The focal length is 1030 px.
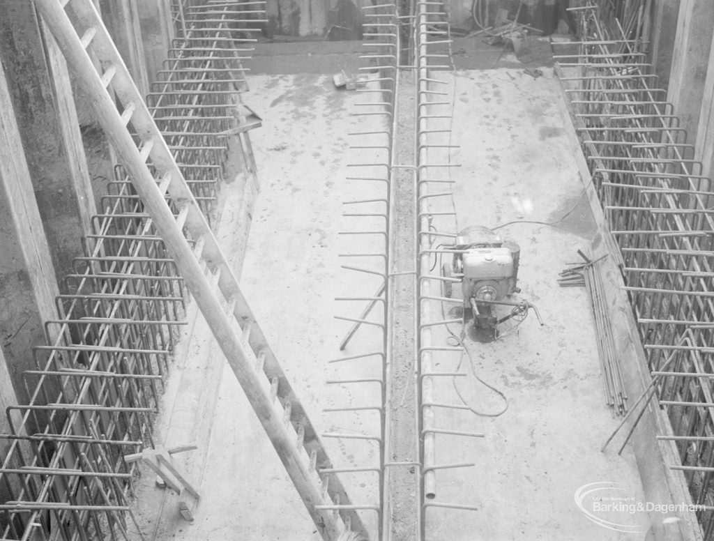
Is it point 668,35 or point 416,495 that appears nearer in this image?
point 416,495

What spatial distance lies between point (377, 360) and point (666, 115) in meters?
4.56

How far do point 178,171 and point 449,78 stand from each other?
941cm

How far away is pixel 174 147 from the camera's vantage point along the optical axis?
11414mm

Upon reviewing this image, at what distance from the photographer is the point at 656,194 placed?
442 inches

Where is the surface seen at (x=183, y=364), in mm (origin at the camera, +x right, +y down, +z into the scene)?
(-1769, 954, 10469)

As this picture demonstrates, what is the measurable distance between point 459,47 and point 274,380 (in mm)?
10898

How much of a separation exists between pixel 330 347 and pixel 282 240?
224 centimetres

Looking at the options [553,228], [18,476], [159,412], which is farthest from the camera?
[553,228]

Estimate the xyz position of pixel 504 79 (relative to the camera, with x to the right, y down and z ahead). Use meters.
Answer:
(2.34, -3.04, 16.33)

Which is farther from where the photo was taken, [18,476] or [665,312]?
[665,312]

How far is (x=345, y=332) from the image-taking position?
11070 mm

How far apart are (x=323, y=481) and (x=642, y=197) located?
559cm

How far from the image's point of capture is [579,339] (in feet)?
35.8

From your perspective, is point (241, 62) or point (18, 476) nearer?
point (18, 476)

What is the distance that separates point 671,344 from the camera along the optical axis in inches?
390

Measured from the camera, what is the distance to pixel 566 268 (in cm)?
1200

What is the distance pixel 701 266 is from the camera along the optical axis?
10312 millimetres

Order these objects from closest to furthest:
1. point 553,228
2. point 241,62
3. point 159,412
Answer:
point 159,412
point 553,228
point 241,62

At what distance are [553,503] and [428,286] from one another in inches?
86.9

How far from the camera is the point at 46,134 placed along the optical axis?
9422 millimetres

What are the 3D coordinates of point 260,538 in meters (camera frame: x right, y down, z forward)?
(-0.82, 2.28, 8.77)

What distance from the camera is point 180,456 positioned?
9312mm
